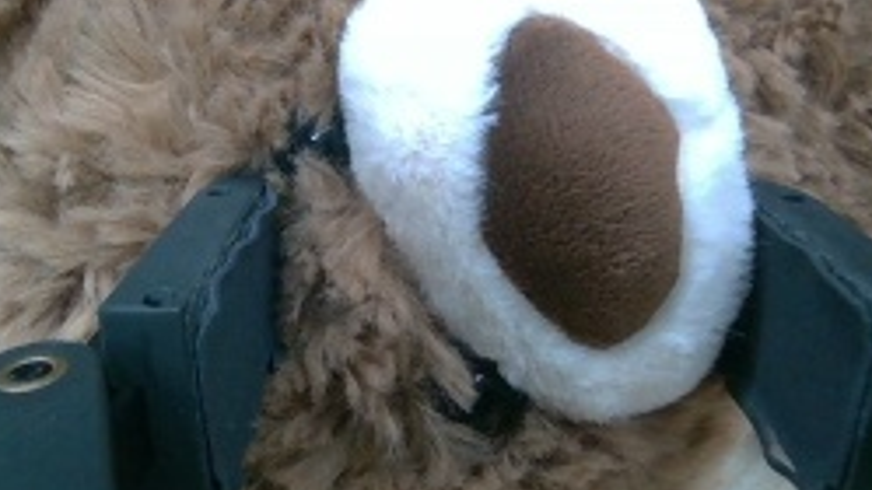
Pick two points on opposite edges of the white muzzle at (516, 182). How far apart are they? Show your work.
Physical size ~ 4.2 cm
Opposite edges: (396, 243), (725, 79)
Size in the image = sqrt((725 - 396)**2 + (243 - 79)**2) = 368 px
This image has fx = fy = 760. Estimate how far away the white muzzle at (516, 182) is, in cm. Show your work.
Depth = focal length * physical size / size in the image = 760 * 4.2 / 368 = 8.7 cm
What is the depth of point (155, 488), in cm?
6.9
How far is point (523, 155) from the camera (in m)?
0.081
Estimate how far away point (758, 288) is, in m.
0.085
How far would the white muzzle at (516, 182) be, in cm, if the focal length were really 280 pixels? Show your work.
Depth = focal length * physical size / size in the image = 280 * 4.2 / 368 = 3.2 cm
